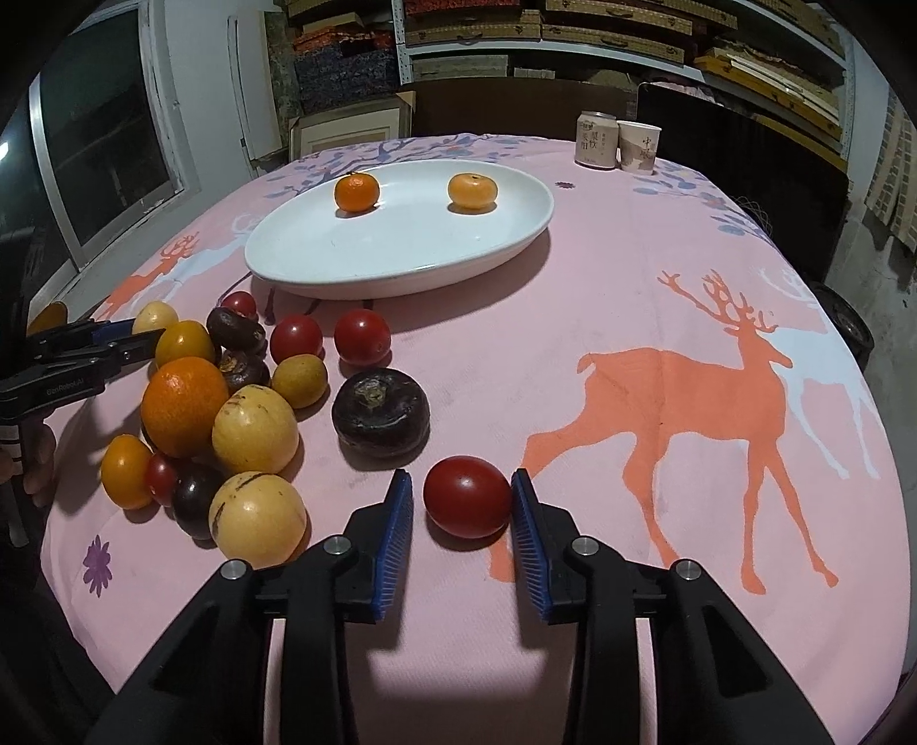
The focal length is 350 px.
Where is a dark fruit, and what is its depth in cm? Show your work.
Location: (380, 412)
Opposite edges: (331, 413), (429, 413)
Span in pixels = 429 - 331 = 98 px
True span ~ 4.1 cm
Depth = focal length * true span / span in pixels = 350 * 4.1 / 98 = 14.6 cm
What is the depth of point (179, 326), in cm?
14.5
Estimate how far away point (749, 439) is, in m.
0.135
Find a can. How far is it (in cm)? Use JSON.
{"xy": [596, 130], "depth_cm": 38.1}
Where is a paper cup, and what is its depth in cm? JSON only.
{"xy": [638, 138], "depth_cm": 37.5}
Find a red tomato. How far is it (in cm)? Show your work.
Location: (466, 495)
Opposite edges: (467, 456), (467, 538)
Span in pixels = 538 - 456 = 82 px
True span ~ 2.8 cm
Depth = focal length * true span / span in pixels = 350 * 2.8 / 82 = 12.0 cm
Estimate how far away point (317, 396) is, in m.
0.163
